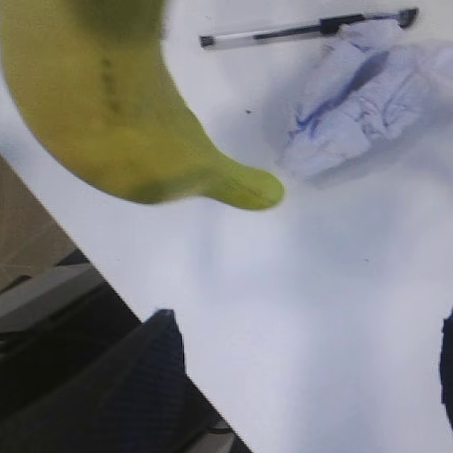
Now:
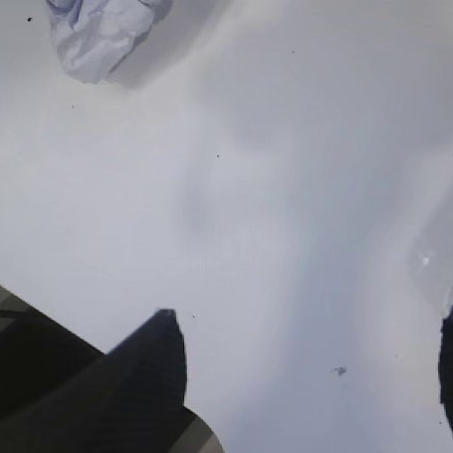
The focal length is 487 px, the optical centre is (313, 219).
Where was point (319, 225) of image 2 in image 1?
[437, 338]
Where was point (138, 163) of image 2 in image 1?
[301, 247]
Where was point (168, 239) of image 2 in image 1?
[308, 317]
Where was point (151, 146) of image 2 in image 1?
[316, 237]
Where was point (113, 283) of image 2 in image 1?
[249, 342]
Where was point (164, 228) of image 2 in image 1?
[307, 306]
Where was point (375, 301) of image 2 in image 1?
out of view
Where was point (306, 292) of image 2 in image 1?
[413, 393]
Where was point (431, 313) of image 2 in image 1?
out of view
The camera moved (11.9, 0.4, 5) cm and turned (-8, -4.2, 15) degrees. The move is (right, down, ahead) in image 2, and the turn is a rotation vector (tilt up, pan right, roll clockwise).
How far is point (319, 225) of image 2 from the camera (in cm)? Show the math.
Same point in image 1: (437, 338)
Lens distortion: small
Corrected for the turn = (437, 338) rotated by (8, 4.2, -15) degrees = (491, 230)
Disparity in x = 491 - 319 = 172 px
Pixels from centre = 491 - 313 = 178 px
Depth = (focal length · move right - pixels from centre · move ahead) / disparity = (487 · 11.9 - 178 · 5) / 172 = (5795.3 - 890) / 172 = 4905.3 / 172 = 28.5 cm
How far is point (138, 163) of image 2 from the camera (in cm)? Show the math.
Same point in image 1: (301, 247)
Lens distortion: small
Corrected for the turn = (301, 247) rotated by (8, 4.2, -15) degrees = (335, 177)
Disparity in x = 335 - 138 = 197 px
Pixels from centre = 335 - 313 = 22 px
Depth = (focal length · move right - pixels from centre · move ahead) / disparity = (487 · 11.9 - 22 · 5) / 197 = (5795.3 - 110) / 197 = 5685.3 / 197 = 28.9 cm
